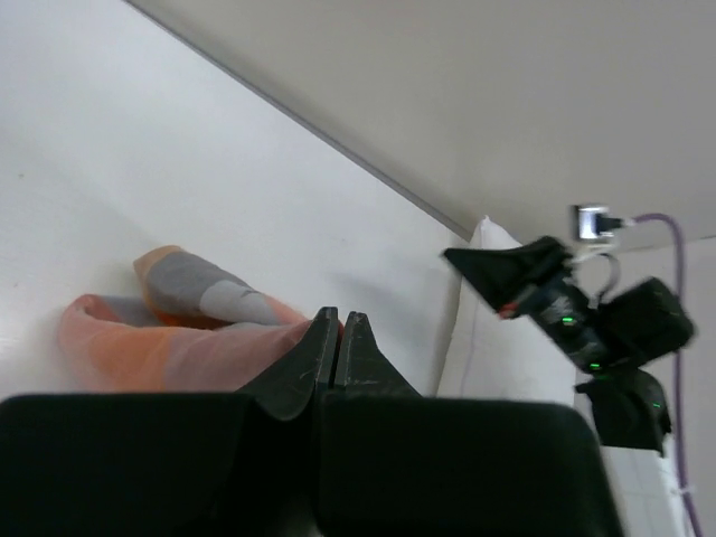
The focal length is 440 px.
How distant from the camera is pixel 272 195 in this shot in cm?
62.8

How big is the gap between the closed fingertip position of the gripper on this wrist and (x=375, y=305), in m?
0.59

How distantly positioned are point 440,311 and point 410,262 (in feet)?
0.40

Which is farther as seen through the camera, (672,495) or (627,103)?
(627,103)

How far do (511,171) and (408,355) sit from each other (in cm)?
36.6

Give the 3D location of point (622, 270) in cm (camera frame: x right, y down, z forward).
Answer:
(59.2, -0.6, 97.5)

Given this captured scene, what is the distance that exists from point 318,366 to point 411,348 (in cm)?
71.2

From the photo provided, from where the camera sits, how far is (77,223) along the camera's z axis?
45.0 cm

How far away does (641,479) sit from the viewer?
0.43m

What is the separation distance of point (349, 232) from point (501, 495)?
2.301ft

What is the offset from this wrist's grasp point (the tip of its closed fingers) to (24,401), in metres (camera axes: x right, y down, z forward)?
(-0.020, -0.007, -0.115)

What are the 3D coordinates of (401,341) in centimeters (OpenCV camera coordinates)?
(7.5, 12.1, 77.2)

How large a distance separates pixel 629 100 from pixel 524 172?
0.21 meters

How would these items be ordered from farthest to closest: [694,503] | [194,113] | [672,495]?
[694,503]
[194,113]
[672,495]

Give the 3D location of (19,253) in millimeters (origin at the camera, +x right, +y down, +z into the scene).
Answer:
(-321, -18, 412)

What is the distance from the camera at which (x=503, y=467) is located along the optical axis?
1.21 inches

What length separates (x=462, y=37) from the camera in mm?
515

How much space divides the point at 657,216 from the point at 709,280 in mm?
175

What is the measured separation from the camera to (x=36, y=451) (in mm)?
31

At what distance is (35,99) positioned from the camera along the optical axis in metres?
0.44

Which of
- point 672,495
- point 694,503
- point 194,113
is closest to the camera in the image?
point 672,495

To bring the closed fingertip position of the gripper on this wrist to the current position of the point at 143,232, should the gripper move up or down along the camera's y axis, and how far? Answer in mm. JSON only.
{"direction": "up", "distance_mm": 63}

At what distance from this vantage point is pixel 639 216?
2.724 feet

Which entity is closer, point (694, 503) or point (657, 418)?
point (657, 418)

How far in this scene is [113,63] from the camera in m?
0.50

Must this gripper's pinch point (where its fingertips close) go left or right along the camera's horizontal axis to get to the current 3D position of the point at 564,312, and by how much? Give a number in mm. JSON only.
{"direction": "right", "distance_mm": 219}

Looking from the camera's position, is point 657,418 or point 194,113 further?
point 194,113
